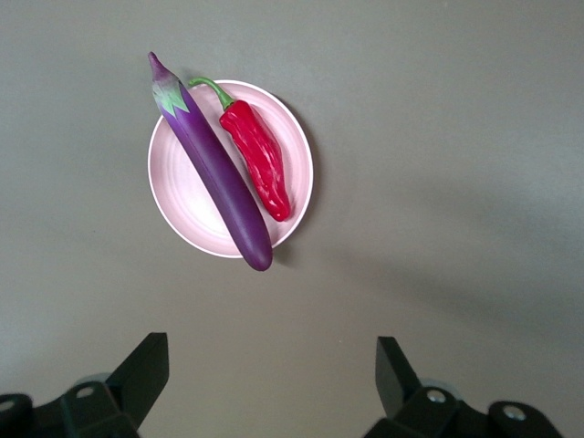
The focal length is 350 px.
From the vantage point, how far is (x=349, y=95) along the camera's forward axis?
0.372 meters

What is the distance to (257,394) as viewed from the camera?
0.487m

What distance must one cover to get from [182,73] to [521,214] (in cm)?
40.2

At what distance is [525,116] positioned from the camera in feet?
1.111

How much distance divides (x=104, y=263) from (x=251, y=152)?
0.950 ft

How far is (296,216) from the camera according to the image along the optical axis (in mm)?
394

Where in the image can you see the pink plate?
(182, 214)

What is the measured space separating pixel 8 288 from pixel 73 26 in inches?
16.07

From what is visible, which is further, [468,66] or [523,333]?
[523,333]

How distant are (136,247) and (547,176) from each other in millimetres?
490

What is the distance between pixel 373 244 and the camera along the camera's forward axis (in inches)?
15.82

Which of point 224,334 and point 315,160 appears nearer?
point 315,160

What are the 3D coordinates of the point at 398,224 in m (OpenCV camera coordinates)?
(0.114, 0.002, 0.391)

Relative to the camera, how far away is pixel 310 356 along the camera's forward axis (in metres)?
0.455

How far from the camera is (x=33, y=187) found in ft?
1.632

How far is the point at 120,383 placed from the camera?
0.114m

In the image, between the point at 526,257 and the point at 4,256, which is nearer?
the point at 526,257

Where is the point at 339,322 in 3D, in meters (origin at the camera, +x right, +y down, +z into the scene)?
(0.055, 0.122, 0.434)
